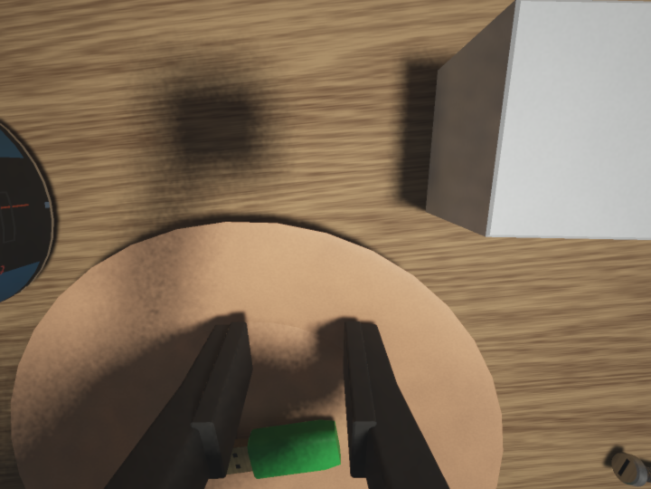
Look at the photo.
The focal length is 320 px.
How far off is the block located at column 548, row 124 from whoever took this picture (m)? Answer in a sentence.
The estimated depth of the block located at column 548, row 124 from the camera is 0.066 metres.
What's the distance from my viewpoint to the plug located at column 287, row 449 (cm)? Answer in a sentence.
The camera is separated from the plug located at column 287, row 449 by 12.1 centimetres.
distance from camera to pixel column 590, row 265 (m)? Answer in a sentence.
From the viewpoint of this photo, pixel column 590, row 265 is 0.120 metres away.
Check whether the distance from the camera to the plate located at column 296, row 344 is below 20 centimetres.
Yes.
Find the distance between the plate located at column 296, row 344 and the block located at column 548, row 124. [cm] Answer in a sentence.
The 3D distance between the plate located at column 296, row 344 and the block located at column 548, row 124 comes to 10.2 centimetres.
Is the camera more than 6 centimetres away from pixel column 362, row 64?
Yes.
